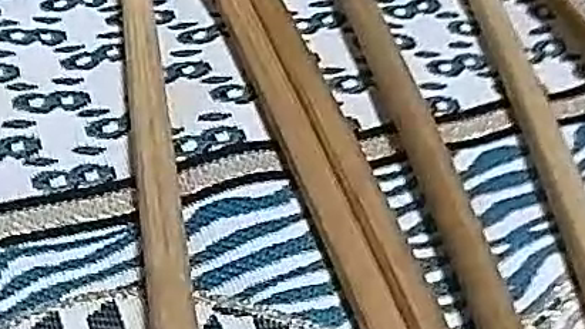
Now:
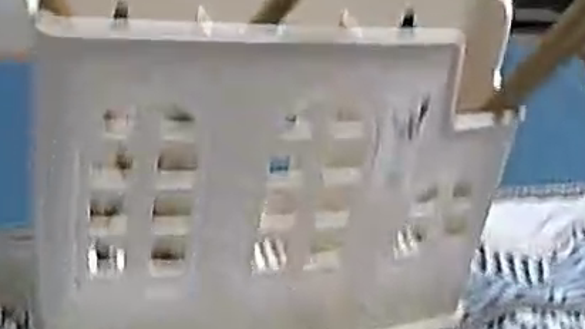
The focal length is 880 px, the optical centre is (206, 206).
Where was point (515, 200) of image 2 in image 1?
out of view
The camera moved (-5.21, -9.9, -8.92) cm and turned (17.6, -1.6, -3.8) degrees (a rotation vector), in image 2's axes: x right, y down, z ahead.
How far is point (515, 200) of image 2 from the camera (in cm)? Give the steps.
In image 1: out of view, so can't triangulate
Depth: about 48.9 cm
